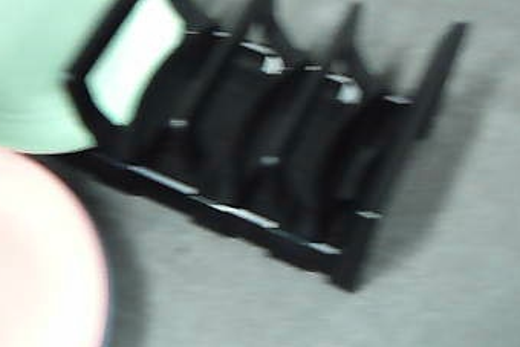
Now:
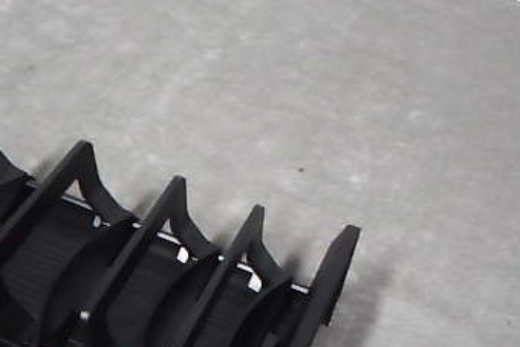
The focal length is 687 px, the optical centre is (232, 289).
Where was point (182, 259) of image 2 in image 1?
[270, 70]
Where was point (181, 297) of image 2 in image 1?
[272, 112]
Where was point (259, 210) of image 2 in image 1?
[354, 9]
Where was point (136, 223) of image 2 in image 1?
[221, 32]
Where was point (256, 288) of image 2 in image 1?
[347, 100]
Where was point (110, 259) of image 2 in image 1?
[199, 70]
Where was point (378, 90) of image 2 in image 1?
out of view
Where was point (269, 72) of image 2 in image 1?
out of view
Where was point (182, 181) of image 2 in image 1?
out of view
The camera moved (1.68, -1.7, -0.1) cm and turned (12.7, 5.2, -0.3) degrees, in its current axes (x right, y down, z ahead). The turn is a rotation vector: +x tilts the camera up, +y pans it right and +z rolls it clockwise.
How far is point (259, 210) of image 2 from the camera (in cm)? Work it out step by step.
In image 1: (354, 9)
Lens distortion: small
With the camera's turn undone = (354, 9) rotated by (-12.7, -5.2, 0.3) degrees = (286, 177)
Disparity in y = 177 - 210 = -33 px
Pixels from centre = 177 - 289 = -112 px
Depth = (focal length * move down - pixels from centre * move ahead) / disparity = (687 * (-1.7) - (-112) * (-0.1)) / (-33) = (-1167.9 - 11.2) / (-33) = -1179.1 / (-33) = 35.7 cm
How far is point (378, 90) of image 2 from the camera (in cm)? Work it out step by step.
In image 1: out of view, so can't triangulate
Estimated depth ≈ 54.6 cm
